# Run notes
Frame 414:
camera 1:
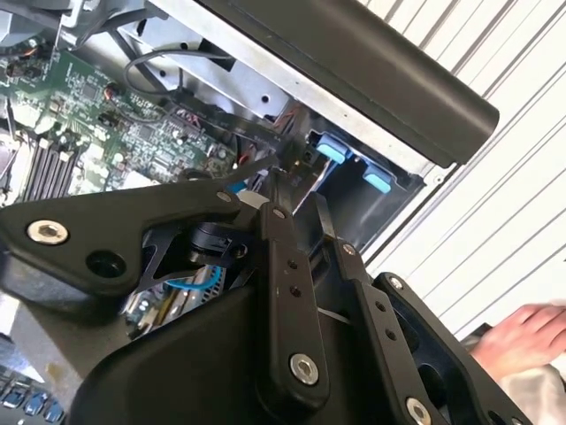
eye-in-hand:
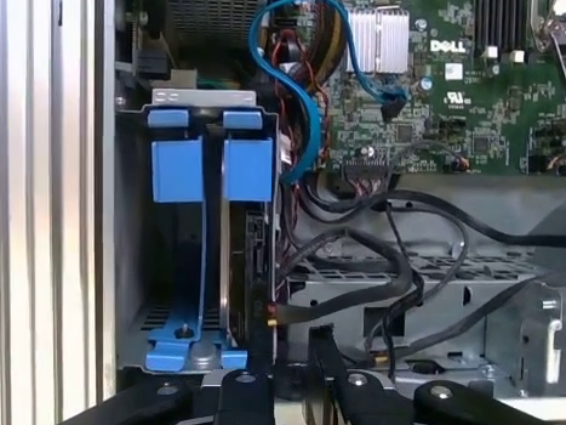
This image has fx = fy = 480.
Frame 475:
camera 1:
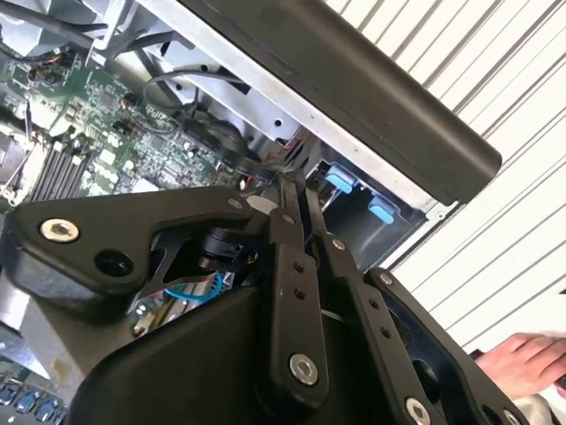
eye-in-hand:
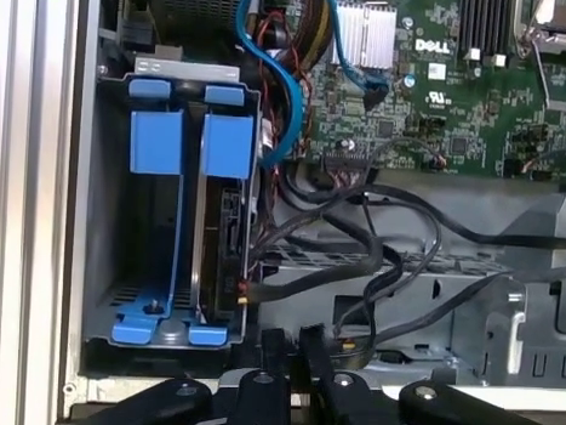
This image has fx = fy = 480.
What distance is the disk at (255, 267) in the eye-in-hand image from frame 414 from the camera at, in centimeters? 21.4
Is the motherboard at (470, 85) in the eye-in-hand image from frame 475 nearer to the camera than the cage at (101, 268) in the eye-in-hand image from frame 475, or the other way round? cage
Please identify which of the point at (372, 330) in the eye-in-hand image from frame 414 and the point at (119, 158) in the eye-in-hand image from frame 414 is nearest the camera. point at (119, 158) in the eye-in-hand image from frame 414
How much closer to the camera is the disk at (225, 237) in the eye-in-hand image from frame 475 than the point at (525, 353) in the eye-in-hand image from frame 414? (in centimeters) 3.5
